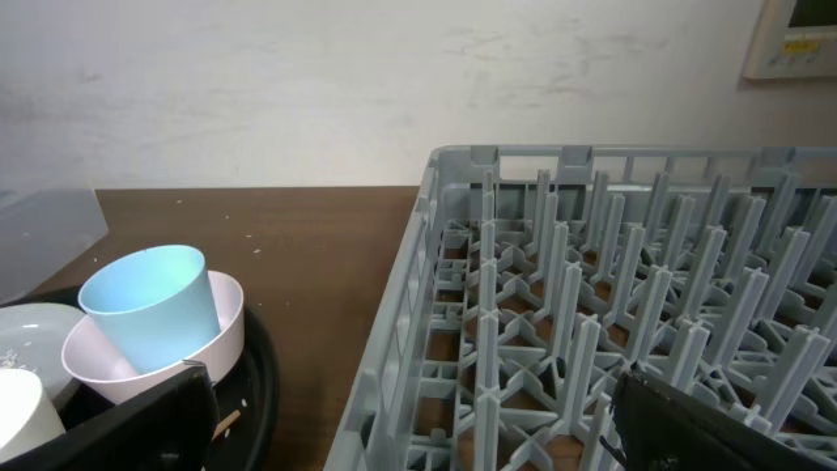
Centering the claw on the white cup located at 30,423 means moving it 180 mm left and 91 mm down.
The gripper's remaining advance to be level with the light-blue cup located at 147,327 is 140 mm.
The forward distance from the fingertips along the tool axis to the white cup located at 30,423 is 69 mm.
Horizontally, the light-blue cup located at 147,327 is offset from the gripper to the left.
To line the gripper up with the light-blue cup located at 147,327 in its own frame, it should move 167 mm left and 90 mm down.
